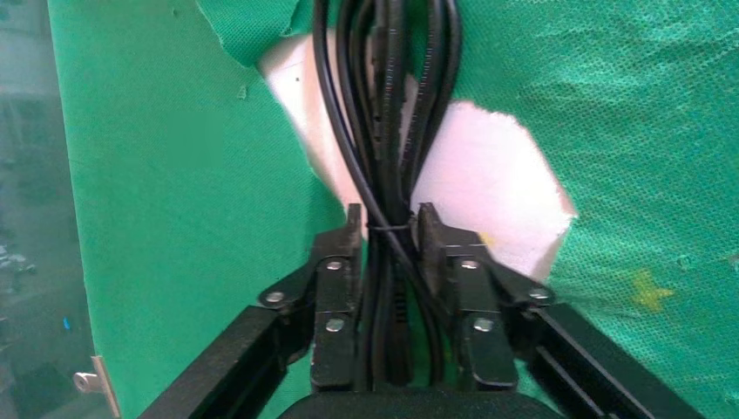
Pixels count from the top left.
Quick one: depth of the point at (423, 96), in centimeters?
14.0
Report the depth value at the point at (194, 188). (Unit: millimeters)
239
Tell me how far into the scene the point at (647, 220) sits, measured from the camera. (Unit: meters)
0.127
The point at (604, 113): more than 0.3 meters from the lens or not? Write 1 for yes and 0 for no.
0
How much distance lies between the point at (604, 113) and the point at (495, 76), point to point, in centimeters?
3.8
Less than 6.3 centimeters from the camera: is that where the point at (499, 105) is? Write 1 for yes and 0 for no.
0
